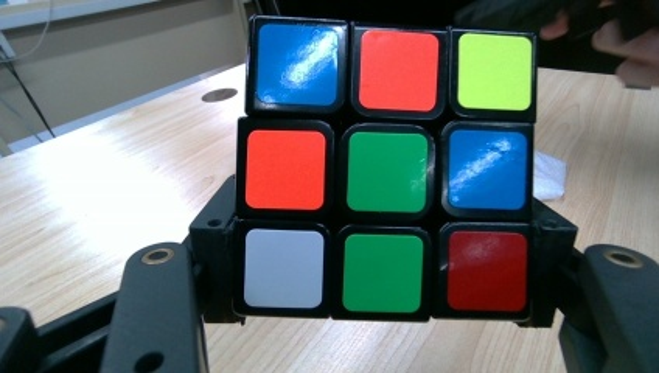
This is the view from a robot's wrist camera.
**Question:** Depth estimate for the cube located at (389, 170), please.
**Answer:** Approximately 7.2 centimetres.

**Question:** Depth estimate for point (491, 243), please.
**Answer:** Approximately 7.2 centimetres.

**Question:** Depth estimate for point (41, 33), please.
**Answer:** Approximately 115.4 centimetres.

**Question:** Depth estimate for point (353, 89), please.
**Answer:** Approximately 7.1 centimetres.

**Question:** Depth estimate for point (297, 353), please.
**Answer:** Approximately 16.0 centimetres.

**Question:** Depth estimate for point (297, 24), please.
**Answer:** Approximately 7.0 centimetres.

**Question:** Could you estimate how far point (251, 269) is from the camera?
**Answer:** Approximately 7.4 centimetres.

